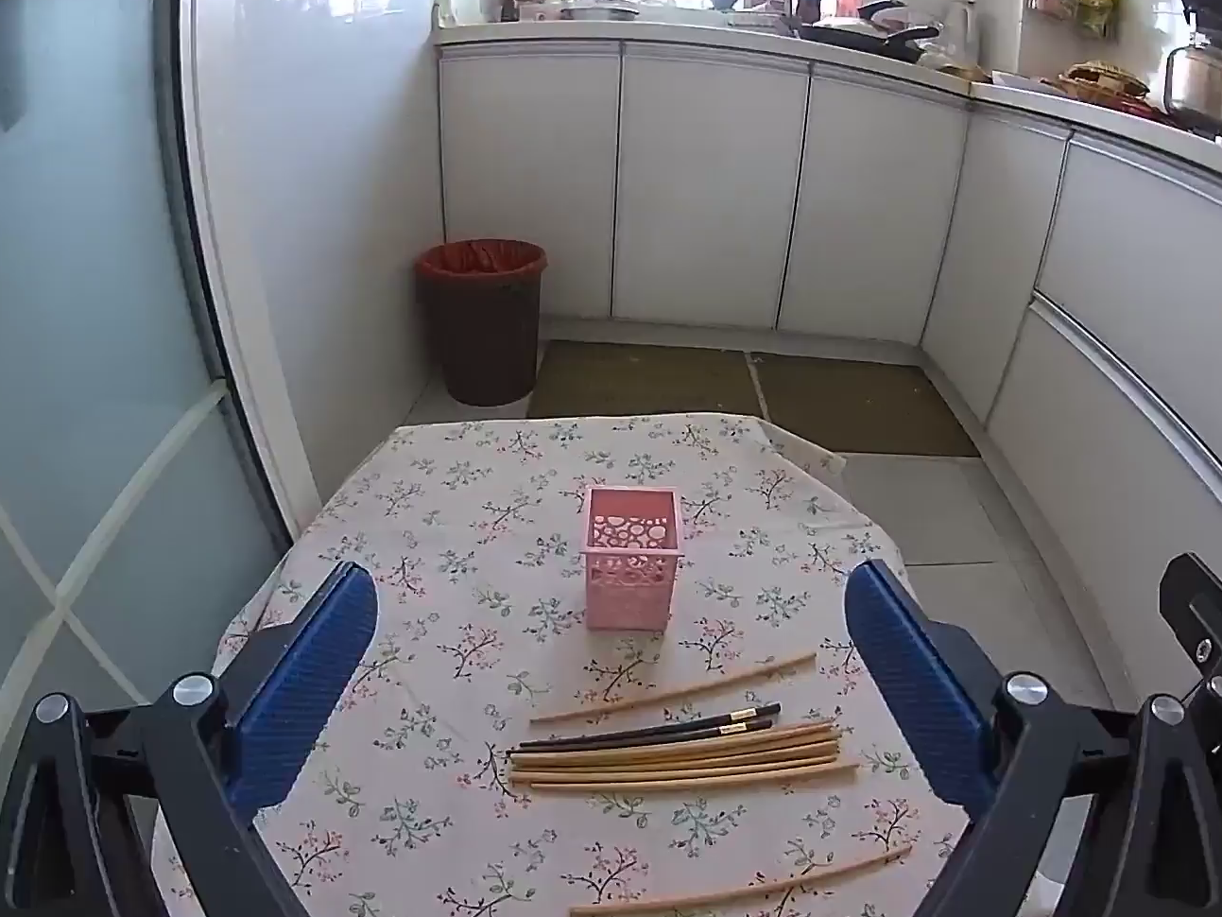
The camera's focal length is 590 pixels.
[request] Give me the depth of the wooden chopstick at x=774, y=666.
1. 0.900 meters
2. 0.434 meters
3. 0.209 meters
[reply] 2
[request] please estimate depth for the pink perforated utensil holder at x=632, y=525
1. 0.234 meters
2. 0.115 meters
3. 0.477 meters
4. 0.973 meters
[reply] 3
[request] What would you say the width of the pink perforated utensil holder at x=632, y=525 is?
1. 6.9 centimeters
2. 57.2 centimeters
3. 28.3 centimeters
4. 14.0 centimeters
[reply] 1
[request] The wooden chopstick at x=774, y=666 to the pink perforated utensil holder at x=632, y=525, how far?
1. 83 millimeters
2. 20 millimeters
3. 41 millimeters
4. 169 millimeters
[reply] 4
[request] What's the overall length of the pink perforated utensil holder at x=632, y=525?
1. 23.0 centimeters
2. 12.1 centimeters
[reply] 2
